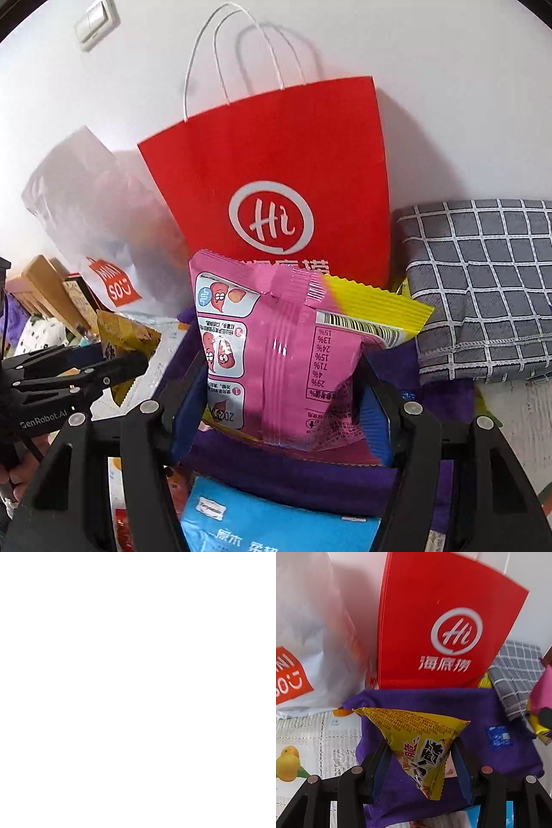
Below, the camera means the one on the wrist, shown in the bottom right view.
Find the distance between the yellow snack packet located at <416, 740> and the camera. 95 millimetres
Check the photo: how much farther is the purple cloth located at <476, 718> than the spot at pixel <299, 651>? 162 millimetres
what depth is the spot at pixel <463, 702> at 319 millimetres
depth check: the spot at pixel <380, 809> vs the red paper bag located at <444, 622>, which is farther The red paper bag located at <444, 622>
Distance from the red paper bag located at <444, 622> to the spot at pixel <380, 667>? 121 millimetres
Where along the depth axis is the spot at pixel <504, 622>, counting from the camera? 212 millimetres
